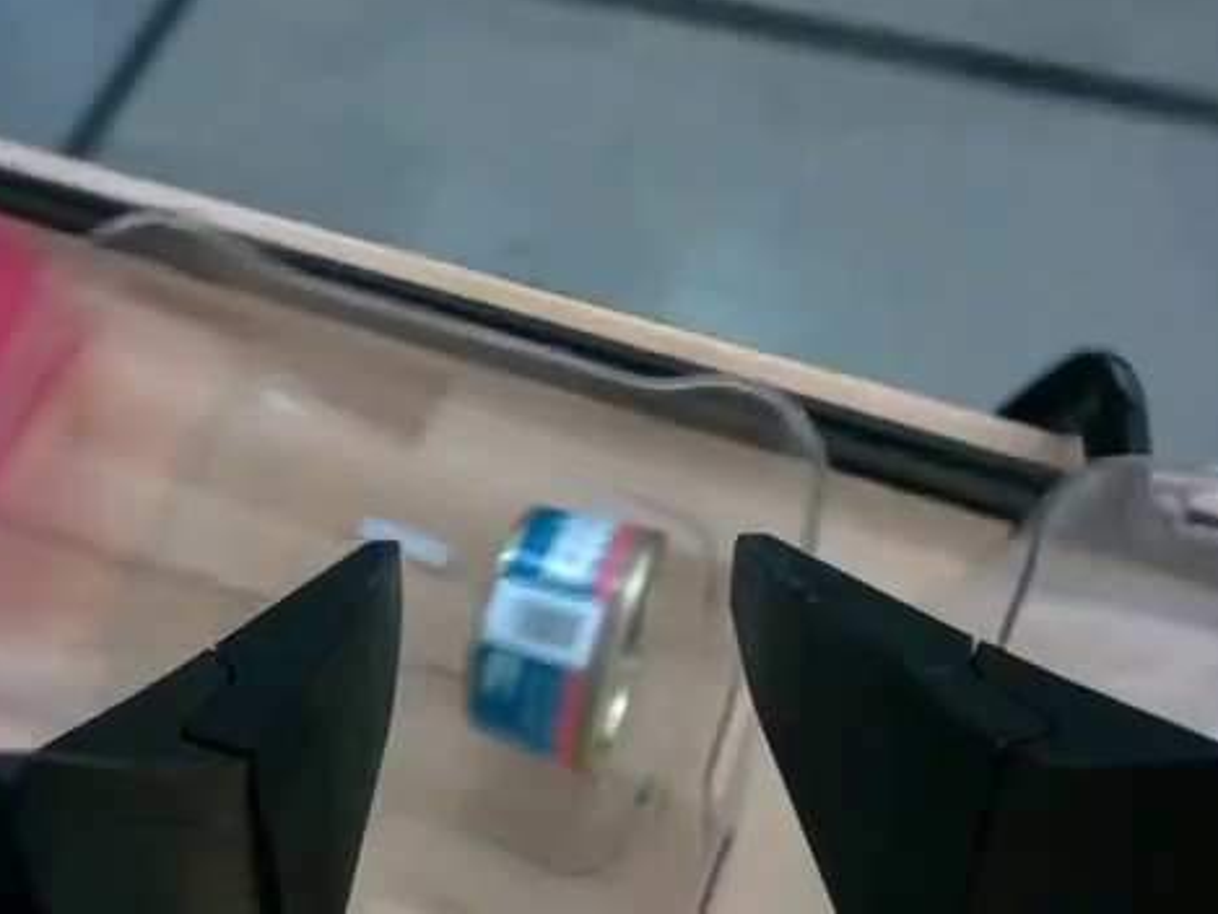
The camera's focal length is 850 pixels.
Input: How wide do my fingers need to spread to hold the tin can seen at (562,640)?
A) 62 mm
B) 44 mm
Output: B)
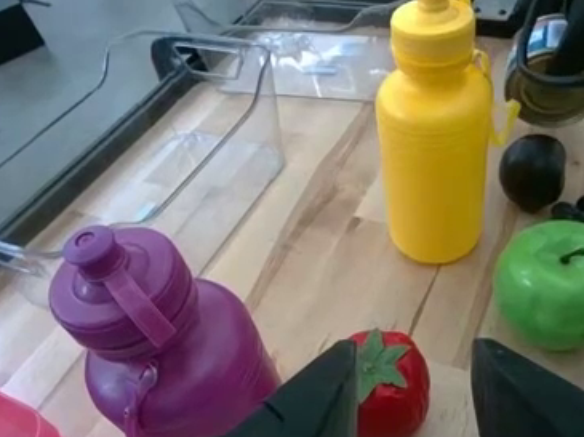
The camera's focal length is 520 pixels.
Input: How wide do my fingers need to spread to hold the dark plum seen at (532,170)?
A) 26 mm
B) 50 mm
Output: B)
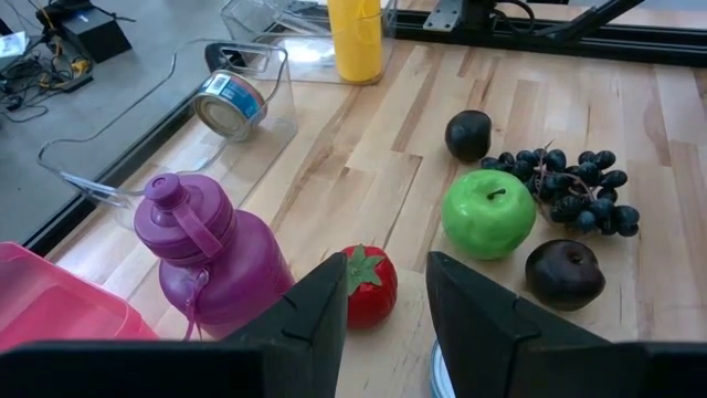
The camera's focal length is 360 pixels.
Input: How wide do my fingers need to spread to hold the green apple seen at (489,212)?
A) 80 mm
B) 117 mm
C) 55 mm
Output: A)
